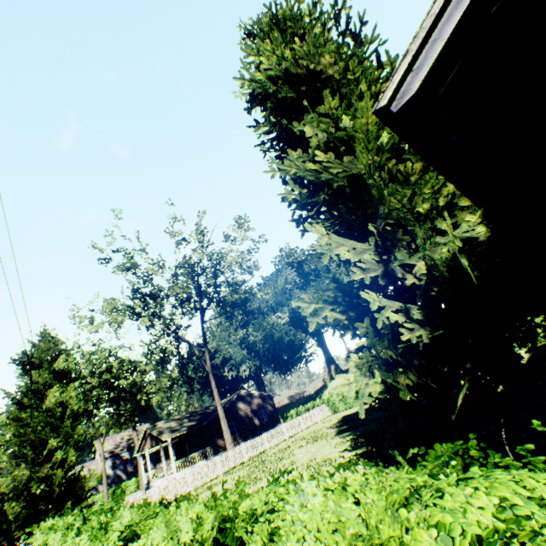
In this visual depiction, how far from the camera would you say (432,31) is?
201 cm

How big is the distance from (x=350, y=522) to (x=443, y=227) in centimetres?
512

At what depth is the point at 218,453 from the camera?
3088cm

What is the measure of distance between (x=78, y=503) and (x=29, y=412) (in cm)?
752

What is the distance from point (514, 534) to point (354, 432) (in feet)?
58.8

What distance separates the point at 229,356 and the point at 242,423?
1159 cm

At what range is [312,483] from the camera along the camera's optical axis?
2.04 metres

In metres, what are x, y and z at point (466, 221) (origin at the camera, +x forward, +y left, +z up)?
(6.62, -4.68, 1.25)

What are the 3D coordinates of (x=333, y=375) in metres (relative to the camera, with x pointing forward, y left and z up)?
(57.06, -12.75, -21.49)

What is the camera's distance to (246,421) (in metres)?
34.9

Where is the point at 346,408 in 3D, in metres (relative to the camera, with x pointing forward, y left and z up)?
(29.94, -8.09, -14.83)

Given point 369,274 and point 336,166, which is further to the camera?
point 336,166

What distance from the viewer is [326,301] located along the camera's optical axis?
841 cm

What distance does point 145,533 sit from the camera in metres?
3.82

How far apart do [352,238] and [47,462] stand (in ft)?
89.6

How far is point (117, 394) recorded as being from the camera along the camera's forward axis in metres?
46.5

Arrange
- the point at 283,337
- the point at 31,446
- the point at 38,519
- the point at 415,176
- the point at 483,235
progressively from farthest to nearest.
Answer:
1. the point at 283,337
2. the point at 31,446
3. the point at 38,519
4. the point at 415,176
5. the point at 483,235

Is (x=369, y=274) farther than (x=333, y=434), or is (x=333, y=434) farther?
(x=333, y=434)

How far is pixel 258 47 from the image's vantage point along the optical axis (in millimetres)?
12359

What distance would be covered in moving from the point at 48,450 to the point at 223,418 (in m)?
13.1

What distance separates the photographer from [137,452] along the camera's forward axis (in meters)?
34.9

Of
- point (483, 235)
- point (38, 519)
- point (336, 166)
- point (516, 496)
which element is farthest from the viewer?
point (38, 519)

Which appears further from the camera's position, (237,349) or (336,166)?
(237,349)
